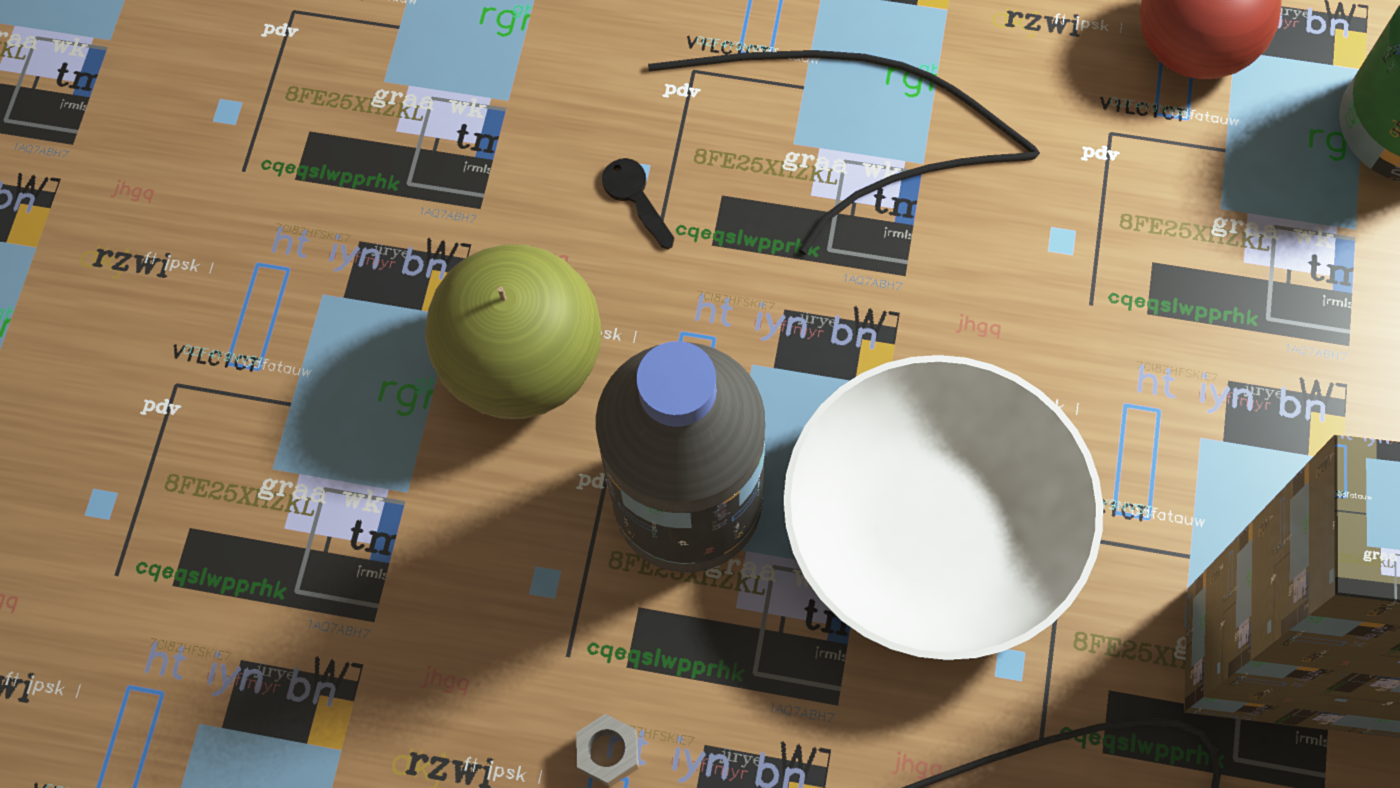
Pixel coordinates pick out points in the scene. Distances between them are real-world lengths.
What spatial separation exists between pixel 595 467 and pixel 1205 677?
0.28 m

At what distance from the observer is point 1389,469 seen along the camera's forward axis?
0.58 m

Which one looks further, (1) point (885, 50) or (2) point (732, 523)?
(1) point (885, 50)

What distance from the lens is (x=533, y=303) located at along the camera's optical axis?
75.5 centimetres

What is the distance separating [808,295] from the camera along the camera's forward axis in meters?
0.83

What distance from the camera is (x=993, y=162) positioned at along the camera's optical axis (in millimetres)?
855

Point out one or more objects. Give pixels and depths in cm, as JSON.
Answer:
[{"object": "key", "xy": [632, 191], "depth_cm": 85.1}]

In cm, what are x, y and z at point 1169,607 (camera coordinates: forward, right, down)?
(77.4, 21.1, 9.6)

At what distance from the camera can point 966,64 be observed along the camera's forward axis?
0.88 metres

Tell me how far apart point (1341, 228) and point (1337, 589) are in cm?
32.7

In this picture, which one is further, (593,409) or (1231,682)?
(593,409)

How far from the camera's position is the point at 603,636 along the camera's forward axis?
0.78 meters

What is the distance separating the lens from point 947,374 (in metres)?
0.78

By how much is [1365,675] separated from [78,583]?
0.55 metres

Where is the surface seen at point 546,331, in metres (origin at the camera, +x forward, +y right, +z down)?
(0.755, -0.067, -0.027)

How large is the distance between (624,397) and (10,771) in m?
0.33

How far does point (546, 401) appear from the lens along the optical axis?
0.77m
